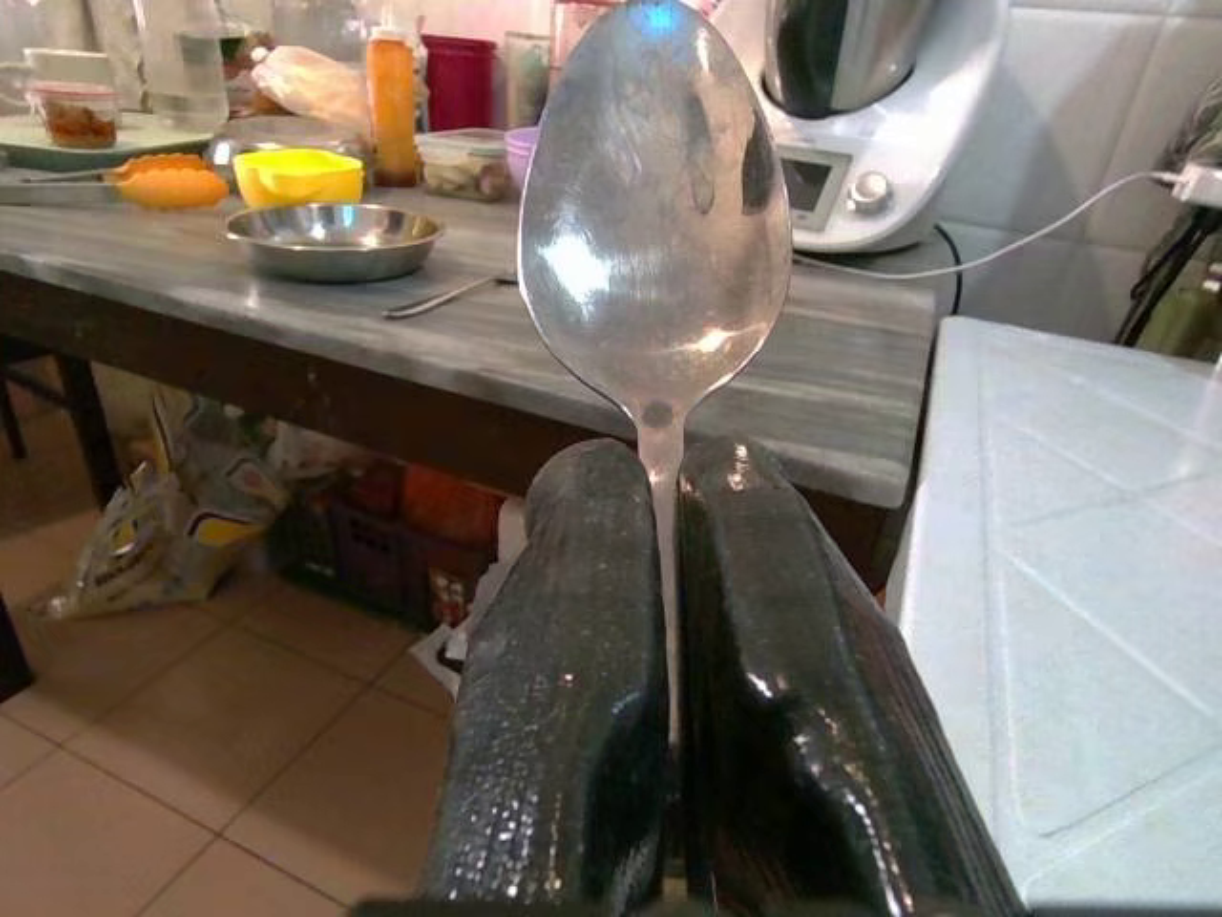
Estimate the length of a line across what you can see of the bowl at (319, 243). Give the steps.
Real size ≈ 13.2 cm
Opposite edges: (241, 243), (432, 243)
Size in pixels = 432 − 241 = 191 px
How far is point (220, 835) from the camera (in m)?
0.937
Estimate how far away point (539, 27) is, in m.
1.064
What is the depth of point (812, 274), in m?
0.710
